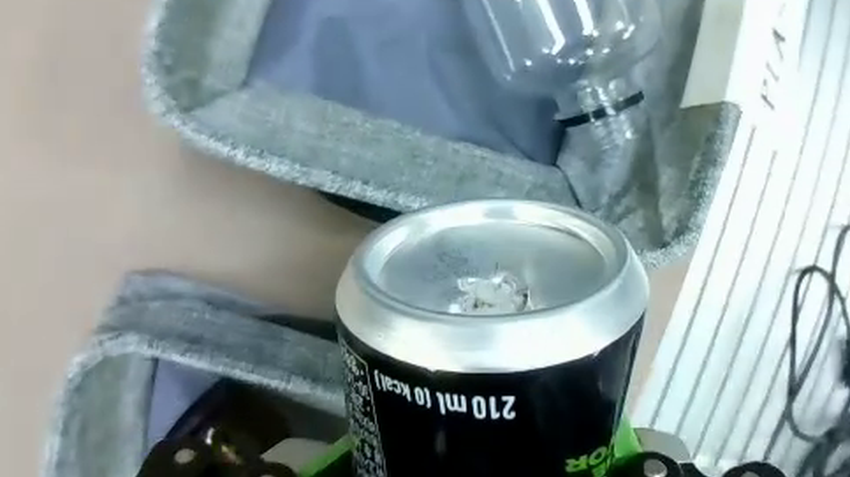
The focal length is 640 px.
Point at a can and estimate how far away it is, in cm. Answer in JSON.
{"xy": [490, 315], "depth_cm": 9.7}
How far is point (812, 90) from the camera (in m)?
0.461
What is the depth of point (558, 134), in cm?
29.2
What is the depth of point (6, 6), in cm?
25.4
